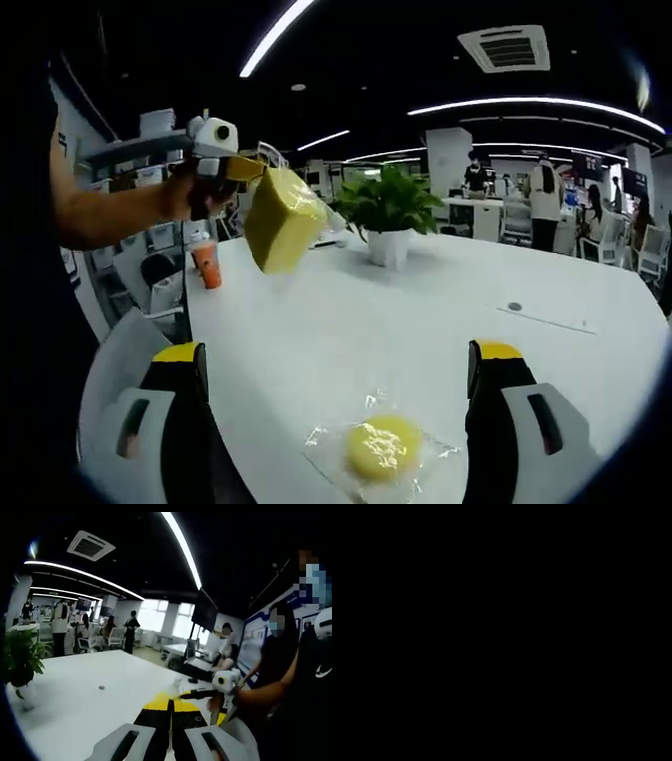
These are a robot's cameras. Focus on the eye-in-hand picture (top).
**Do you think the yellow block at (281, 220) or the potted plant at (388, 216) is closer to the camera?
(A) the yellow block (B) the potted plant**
(A)

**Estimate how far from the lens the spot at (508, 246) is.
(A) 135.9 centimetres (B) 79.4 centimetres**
(B)

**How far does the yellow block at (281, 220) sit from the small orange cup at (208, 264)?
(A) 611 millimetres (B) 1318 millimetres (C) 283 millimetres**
(A)

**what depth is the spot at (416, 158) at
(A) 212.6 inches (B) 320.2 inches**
(A)

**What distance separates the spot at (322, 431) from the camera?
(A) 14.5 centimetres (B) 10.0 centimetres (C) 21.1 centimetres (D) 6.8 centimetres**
(C)

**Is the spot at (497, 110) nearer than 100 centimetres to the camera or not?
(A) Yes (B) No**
(B)

